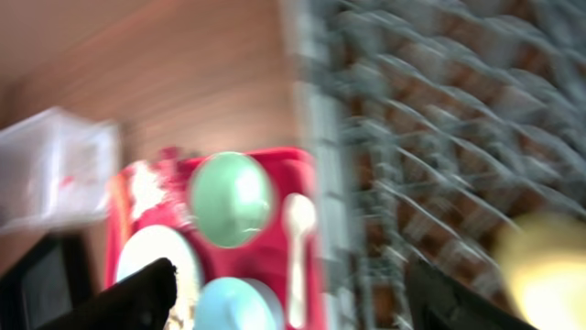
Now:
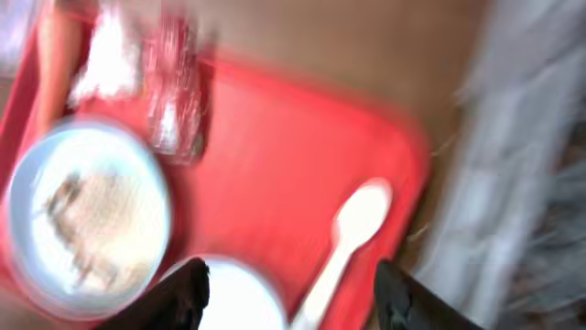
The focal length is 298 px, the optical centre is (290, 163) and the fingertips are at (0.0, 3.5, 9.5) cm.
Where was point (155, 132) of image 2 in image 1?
[176, 217]
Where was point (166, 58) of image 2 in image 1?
[168, 173]
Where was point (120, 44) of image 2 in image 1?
[152, 181]
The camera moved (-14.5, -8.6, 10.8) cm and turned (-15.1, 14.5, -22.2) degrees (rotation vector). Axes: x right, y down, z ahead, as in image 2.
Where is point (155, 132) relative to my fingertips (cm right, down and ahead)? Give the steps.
Same point in image 1: (176, 217)
Lens distortion: small
Corrected for the turn = (176, 217) rotated by (15.1, -14.5, 22.2) degrees = (80, 71)
Parallax in x = 80 - 155 = -75 px
Pixels from centre = 80 - 290 = -210 px
Depth = (focal length * move right - pixels from centre * move ahead) / parallax = (298 * (-14.5) - (-210) * 10.8) / (-75) = (-4321 - (-2268)) / (-75) = -2053 / (-75) = 27.4 cm
Right of the camera = (x - centre x) * depth / focal length = (155 - 290) * 27.4 / 298 = -12.4 cm
Down from the camera = (y - centre y) * depth / focal length = (132 - 163) * 27.4 / 298 = -2.9 cm
Offset = (right, down, depth) - fingertips = (-12.4, -2.9, 27.4) - (0.0, 3.5, 9.5) = (-12.4, -6.4, 17.9) cm
Would closing now pinch that exact spot? no
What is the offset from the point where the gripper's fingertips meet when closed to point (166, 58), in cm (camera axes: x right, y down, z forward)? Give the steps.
Same point in image 1: (168, 173)
Lens distortion: small
Corrected for the turn = (168, 173) rotated by (15.1, -14.5, 22.2) degrees = (83, 15)
Parallax in x = 83 - 166 = -83 px
Pixels from centre = 83 - 290 = -207 px
Depth = (focal length * move right - pixels from centre * move ahead) / parallax = (298 * (-14.5) - (-207) * 10.8) / (-83) = (-4321 - (-2235.6)) / (-83) = -2085.4 / (-83) = 25.1 cm
Right of the camera: about -10.5 cm
Down from the camera: about -9.0 cm
Offset = (right, down, depth) - fingertips = (-10.5, -9.0, 25.1) - (0.0, 3.5, 9.5) = (-10.5, -12.5, 15.6) cm
Would closing now pinch that exact spot? no
